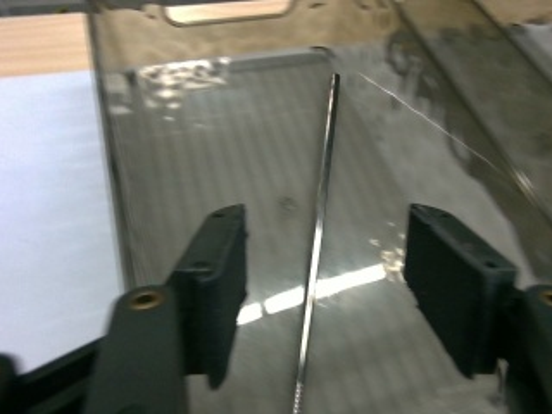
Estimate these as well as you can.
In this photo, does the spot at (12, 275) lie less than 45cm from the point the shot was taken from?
yes
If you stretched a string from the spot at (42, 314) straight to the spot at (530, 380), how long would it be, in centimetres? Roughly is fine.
19cm
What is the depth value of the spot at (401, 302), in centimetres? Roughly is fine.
19cm
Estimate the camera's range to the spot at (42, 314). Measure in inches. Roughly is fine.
7in
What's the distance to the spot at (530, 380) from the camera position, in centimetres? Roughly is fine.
6cm
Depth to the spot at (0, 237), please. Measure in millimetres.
193mm
